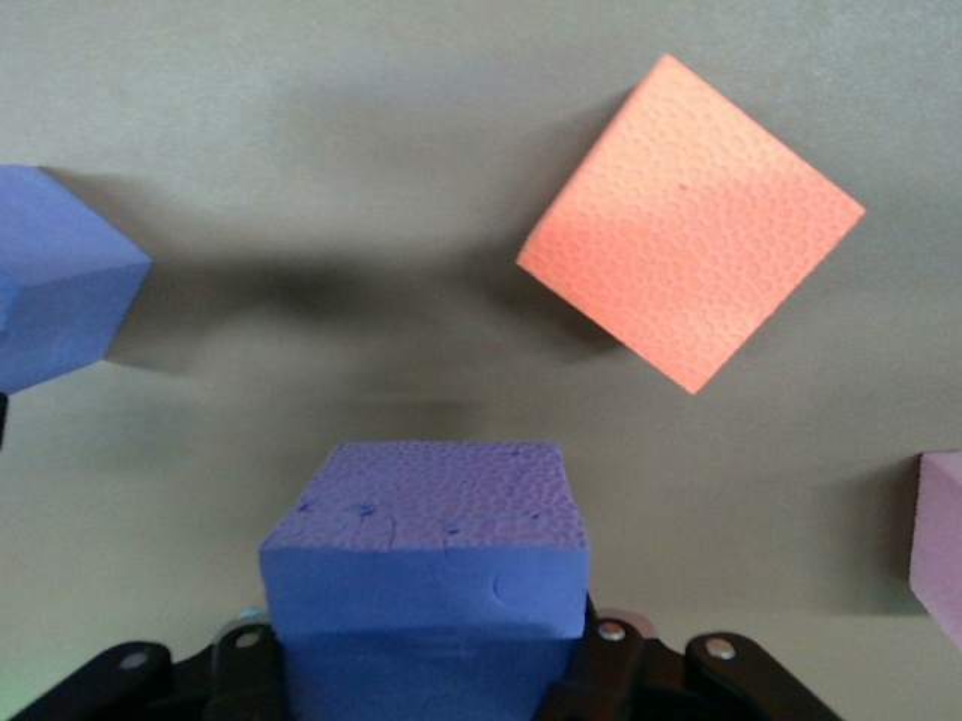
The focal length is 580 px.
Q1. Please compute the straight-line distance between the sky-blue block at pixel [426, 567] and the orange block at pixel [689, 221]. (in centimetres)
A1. 9.8cm

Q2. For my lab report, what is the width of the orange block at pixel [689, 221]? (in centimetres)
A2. 5.9cm

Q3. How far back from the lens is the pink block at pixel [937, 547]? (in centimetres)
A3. 19.3cm

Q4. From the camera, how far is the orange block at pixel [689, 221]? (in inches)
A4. 5.5in

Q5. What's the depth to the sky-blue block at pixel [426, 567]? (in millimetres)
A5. 108mm

